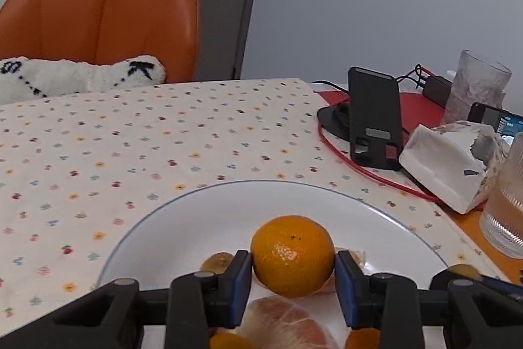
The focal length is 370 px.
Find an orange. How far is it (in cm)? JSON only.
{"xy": [292, 248], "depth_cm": 14.7}
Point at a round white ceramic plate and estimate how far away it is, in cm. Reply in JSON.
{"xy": [169, 244], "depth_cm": 20.0}
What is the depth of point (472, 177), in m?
0.305
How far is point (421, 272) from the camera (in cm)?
22.0
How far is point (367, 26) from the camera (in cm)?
104.9
